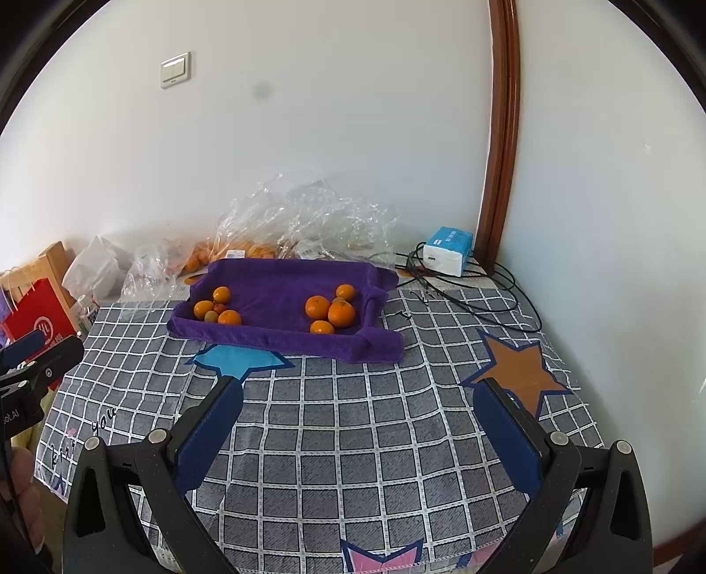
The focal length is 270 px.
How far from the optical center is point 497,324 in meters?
0.435

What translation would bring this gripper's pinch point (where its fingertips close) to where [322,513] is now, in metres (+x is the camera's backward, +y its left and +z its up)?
(-0.079, 0.037, -0.175)

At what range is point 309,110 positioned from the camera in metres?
0.493

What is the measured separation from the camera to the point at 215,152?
51.7 cm

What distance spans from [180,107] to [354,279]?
61.3 cm

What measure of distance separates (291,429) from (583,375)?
19.19 inches

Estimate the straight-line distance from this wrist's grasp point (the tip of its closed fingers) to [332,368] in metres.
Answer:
0.243

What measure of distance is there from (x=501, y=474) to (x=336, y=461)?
184 millimetres

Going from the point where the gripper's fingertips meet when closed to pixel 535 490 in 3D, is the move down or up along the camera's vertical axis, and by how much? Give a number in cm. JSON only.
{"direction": "down", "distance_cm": 1.8}

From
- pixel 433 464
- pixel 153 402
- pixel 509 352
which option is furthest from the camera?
pixel 509 352

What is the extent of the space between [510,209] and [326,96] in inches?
20.32

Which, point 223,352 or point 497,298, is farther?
point 497,298

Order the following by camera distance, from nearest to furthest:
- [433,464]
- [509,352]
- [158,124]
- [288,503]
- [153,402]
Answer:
[288,503], [433,464], [153,402], [509,352], [158,124]

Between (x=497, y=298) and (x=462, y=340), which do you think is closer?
(x=462, y=340)

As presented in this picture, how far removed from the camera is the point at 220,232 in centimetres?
57.5

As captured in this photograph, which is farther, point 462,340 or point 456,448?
point 462,340

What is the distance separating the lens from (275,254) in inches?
23.14

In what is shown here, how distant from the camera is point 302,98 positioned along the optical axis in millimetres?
474

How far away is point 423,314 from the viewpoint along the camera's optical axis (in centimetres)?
45.1

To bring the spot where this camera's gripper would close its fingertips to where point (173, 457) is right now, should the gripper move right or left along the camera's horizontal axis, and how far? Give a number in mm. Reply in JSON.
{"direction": "left", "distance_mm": 54}

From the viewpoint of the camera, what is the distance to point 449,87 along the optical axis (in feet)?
1.542

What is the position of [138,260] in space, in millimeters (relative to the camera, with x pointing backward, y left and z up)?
(-476, 513, 94)

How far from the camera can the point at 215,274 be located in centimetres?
50.2

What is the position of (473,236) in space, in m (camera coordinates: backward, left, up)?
(-0.701, -0.322, 0.180)

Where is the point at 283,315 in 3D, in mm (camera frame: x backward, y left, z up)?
(-442, 124, -25)

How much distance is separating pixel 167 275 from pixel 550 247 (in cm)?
81.0

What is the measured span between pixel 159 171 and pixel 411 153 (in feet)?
2.128
